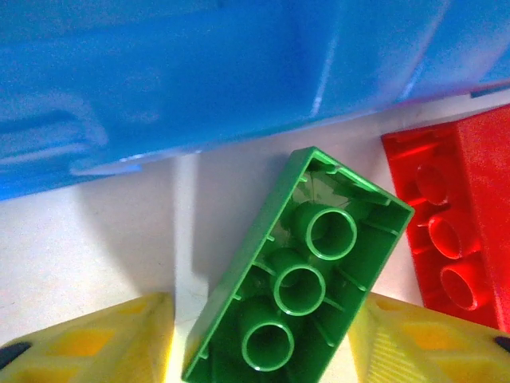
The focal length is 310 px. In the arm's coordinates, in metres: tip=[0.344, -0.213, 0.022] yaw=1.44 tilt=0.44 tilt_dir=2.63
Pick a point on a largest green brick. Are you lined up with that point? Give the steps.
Largest green brick: pixel (273, 323)
Going straight down, the gripper lands at: (260, 307)
Gap right in the image ≈ 0.000 m
Gap up in the image ≈ 0.004 m
Image right, in the arm's axes = (cos(yaw), sin(yaw)) = (cos(1.44), sin(1.44)) = (0.130, 0.991)
Image up, in the arm's axes = (-sin(yaw), cos(yaw)) = (-0.991, 0.130)
Move = gap right · image right + gap up · image up = 0.000 · (0.130, 0.991) + 0.004 · (-0.991, 0.130) = (-0.004, 0.001) m
Goal = tip + move = (0.344, -0.213) + (-0.004, 0.001) = (0.340, -0.212) m
Length of the move = √((-0.004)² + 0.001²) = 0.004 m
Lined up (within 0.02 m)? 0.004 < 0.02, so yes
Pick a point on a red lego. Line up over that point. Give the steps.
Red lego: pixel (450, 167)
Going straight down, the gripper lands at: (260, 307)
Gap right in the image ≈ 0.044 m
Gap up in the image ≈ 0.040 m
Image right, in the arm's axes = (cos(yaw), sin(yaw)) = (cos(1.44), sin(1.44)) = (0.130, 0.991)
Image up, in the arm's axes = (-sin(yaw), cos(yaw)) = (-0.991, 0.130)
Move = gap right · image right + gap up · image up = 0.044 · (0.130, 0.991) + 0.040 · (-0.991, 0.130) = (-0.034, 0.049) m
Goal = tip + move = (0.344, -0.213) + (-0.034, 0.049) = (0.310, -0.164) m
Length of the move = √((-0.034)² + 0.049²) = 0.060 m
Already lined up (within 0.02 m)? 0.060 ≥ 0.02, so no
